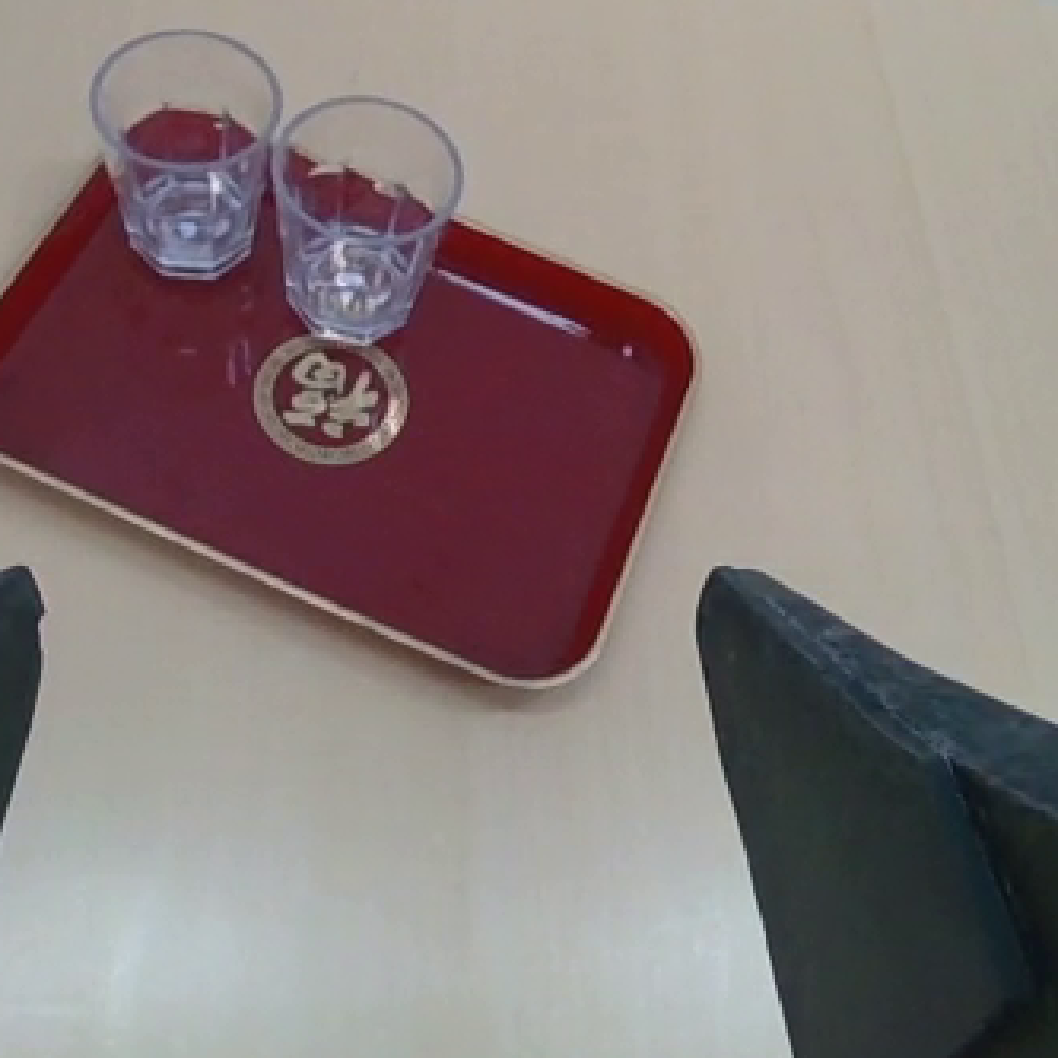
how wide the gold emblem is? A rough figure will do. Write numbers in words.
Five centimetres
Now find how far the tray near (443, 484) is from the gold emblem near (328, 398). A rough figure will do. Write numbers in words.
Five centimetres
